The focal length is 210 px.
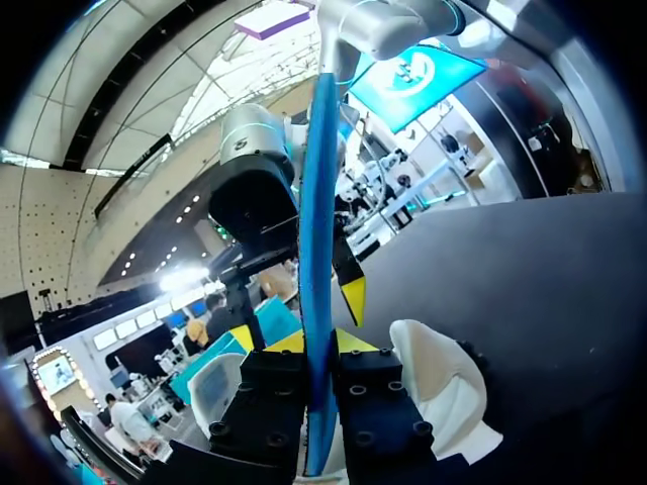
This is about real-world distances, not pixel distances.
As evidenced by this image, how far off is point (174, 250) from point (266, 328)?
679.1 cm

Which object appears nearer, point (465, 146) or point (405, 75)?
point (405, 75)

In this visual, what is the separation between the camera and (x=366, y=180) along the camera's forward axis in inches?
107.67

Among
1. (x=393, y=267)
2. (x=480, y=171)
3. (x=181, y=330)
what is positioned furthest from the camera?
(x=181, y=330)

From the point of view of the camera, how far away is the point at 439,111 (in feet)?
8.003

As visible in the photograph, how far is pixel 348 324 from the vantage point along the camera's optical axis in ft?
1.514

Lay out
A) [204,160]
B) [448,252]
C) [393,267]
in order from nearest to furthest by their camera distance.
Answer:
[448,252] → [393,267] → [204,160]

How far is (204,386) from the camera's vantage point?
0.315 ft

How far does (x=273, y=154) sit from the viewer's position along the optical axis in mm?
230

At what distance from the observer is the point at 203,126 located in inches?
178.22

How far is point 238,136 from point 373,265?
648mm

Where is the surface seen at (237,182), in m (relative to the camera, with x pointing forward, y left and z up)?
(0.146, 0.063, 0.049)

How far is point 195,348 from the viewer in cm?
375.3

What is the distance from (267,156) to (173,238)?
6901 mm

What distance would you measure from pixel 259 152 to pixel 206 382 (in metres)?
0.230

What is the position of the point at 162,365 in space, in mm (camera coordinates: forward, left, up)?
(3544, 3896, -2875)

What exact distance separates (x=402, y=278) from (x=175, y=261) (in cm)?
708.2

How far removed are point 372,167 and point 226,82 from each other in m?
4.710

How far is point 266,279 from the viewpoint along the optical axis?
210.1cm

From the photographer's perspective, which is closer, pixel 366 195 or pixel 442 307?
pixel 442 307

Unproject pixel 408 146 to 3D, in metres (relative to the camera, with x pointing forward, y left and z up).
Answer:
(3.829, -1.819, 2.121)

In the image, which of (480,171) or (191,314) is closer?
(480,171)

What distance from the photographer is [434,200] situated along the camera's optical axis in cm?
415.1
